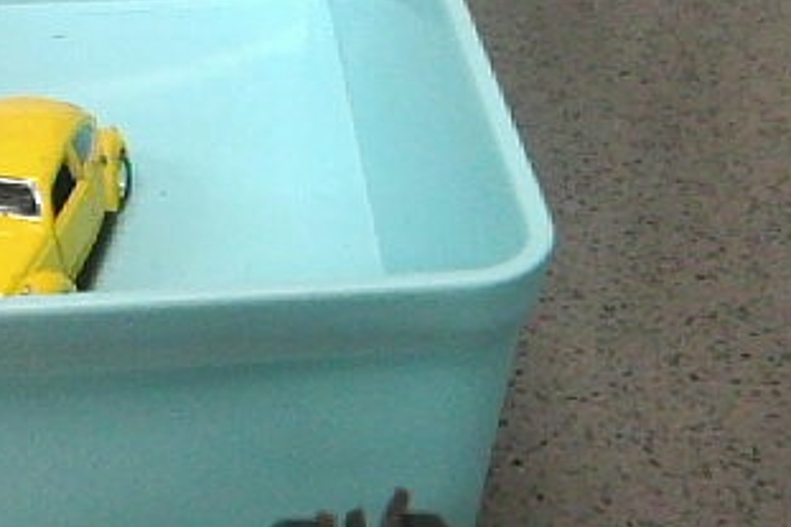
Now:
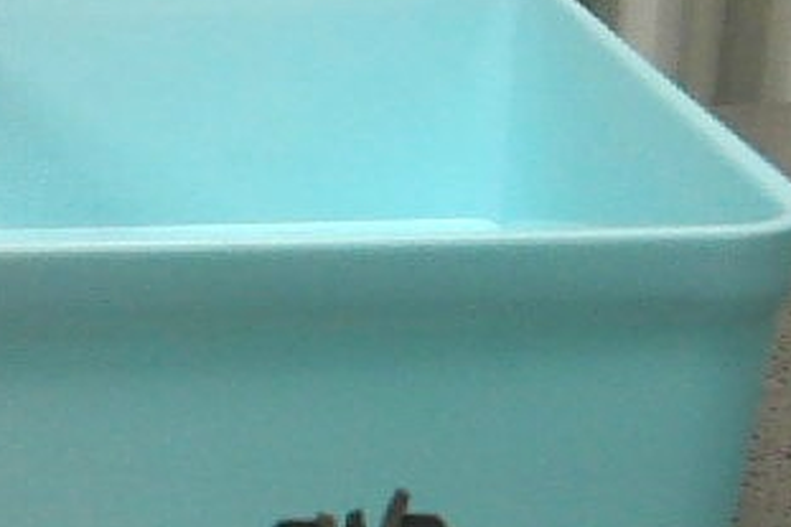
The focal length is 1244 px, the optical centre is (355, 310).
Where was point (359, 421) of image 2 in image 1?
[141, 436]
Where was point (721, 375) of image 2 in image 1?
[468, 384]
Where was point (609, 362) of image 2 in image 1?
[367, 382]
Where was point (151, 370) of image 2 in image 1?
out of view
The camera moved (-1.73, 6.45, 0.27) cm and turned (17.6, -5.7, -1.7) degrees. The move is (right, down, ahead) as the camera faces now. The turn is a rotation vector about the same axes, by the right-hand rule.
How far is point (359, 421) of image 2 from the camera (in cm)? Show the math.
Match in image 1: (141, 436)
Lens distortion: small
With the camera's turn undone = (141, 436) rotated by (-17.6, 5.7, 1.7) degrees = (245, 838)
Shift in y = 838 - 421 = 417 px
Pixels from centre = 838 - 310 = 528 px
Depth = (focal length * move down - pixels from centre * move ahead) / shift = (1244 * 6.45 - 528 * 0.27) / 417 = (8023.8 - 142.56) / 417 = 7881.24 / 417 = 18.9 cm
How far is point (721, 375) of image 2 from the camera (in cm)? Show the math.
Match in image 1: (468, 384)
Lens distortion: small
With the camera's turn undone = (468, 384) rotated by (-17.6, 5.7, 1.7) degrees = (599, 798)
Shift in y = 798 - 375 = 423 px
Pixels from centre = 798 - 310 = 488 px
Depth = (focal length * move down - pixels from centre * move ahead) / shift = (1244 * 6.45 - 488 * 0.27) / 423 = (8023.8 - 131.76) / 423 = 7892.04 / 423 = 18.7 cm
